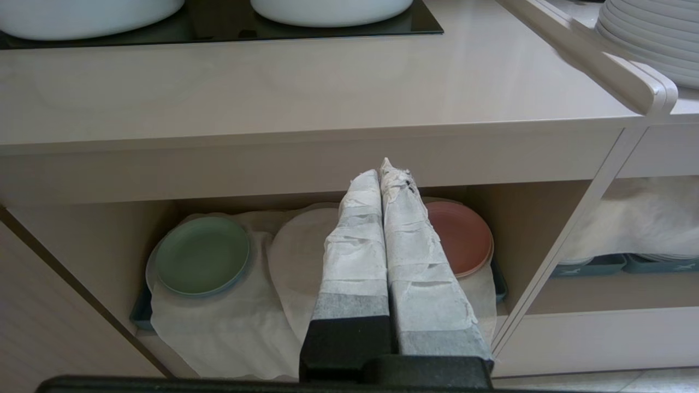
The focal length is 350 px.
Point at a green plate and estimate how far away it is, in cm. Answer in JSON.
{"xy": [202, 252], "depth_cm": 77.6}
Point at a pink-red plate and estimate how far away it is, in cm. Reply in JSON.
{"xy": [462, 230], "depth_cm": 75.0}
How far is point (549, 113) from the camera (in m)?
0.388
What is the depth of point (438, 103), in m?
0.408
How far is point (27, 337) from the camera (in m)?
0.612
